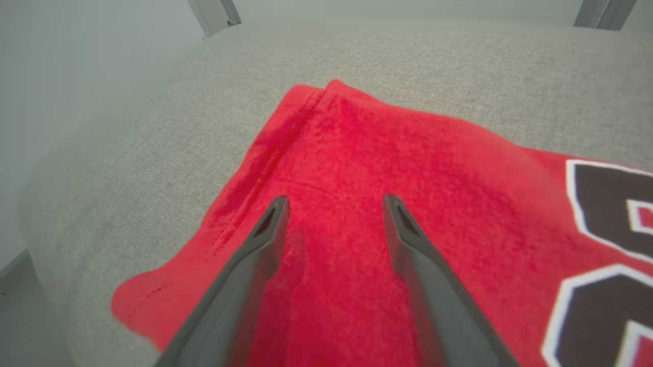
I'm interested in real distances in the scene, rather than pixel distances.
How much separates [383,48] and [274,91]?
122mm

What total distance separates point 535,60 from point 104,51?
894 mm

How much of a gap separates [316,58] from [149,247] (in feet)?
0.783

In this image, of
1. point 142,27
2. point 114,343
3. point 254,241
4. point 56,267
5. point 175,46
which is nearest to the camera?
point 254,241

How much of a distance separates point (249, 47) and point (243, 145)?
21.8 cm

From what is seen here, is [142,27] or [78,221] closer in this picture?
[78,221]

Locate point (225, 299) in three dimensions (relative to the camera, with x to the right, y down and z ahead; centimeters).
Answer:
(-2.6, 3.1, 6.5)

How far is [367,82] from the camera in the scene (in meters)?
0.225

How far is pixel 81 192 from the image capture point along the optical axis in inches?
9.81

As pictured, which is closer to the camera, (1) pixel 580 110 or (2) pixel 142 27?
(1) pixel 580 110

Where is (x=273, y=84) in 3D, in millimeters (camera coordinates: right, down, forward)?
(-55, -101, 262)

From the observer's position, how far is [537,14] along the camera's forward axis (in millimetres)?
447

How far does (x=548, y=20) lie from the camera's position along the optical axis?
443 millimetres

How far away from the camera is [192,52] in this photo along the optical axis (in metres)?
0.413

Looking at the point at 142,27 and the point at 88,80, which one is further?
the point at 142,27

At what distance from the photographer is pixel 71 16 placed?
0.541 meters

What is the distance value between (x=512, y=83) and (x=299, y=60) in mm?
205

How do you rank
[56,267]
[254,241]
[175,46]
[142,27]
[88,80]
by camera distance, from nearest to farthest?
[254,241], [56,267], [88,80], [142,27], [175,46]

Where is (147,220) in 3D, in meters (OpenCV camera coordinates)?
(-0.140, 0.031, 0.195)

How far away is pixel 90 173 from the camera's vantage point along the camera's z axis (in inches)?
10.36

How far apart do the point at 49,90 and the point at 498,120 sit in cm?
80.4

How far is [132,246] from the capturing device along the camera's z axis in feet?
0.612

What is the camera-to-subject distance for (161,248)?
176 millimetres
